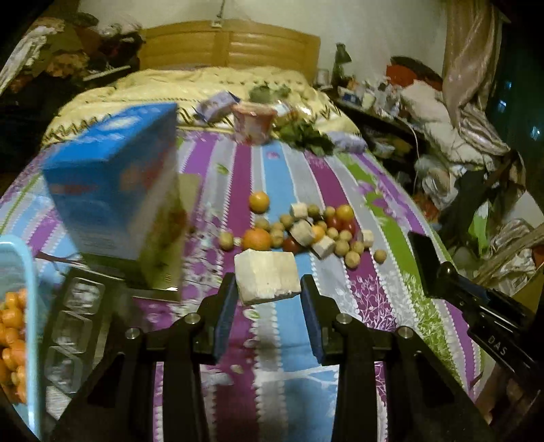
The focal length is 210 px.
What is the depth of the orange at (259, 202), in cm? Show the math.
True size ≈ 3.9 cm
Endpoints: (259, 191), (259, 213)
Apparent size = 213 − 191 = 22 px
Depth = focal length × true size / apparent size = 210 × 3.9 / 22 = 37.2 cm
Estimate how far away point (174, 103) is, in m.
0.21
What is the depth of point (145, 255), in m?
0.19
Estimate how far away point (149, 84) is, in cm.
76.4
